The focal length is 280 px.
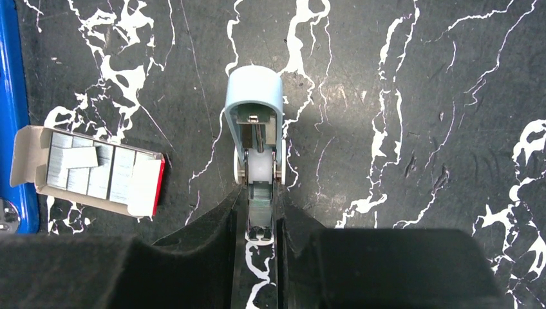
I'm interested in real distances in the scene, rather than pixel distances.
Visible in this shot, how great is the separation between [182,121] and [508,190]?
205 millimetres

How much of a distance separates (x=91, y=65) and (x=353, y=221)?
0.614 ft

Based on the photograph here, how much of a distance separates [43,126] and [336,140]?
0.177m

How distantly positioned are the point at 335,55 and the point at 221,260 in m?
0.129

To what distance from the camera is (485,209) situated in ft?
0.568

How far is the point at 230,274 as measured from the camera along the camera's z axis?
0.351 ft

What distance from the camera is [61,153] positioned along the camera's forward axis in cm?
16.8

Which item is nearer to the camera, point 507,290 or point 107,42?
point 507,290

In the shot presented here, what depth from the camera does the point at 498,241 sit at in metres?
0.176

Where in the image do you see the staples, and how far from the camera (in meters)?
(80, 166), 0.163 meters

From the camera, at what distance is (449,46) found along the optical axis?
15.9cm

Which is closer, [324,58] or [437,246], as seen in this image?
[437,246]

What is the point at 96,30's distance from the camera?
16.3cm

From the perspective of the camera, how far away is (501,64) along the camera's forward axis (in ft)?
0.525

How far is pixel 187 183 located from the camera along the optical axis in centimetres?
17.6

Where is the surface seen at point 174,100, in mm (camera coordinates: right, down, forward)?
(-60, -34, 168)

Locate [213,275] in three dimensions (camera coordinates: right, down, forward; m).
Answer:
(-0.017, 0.033, 0.077)
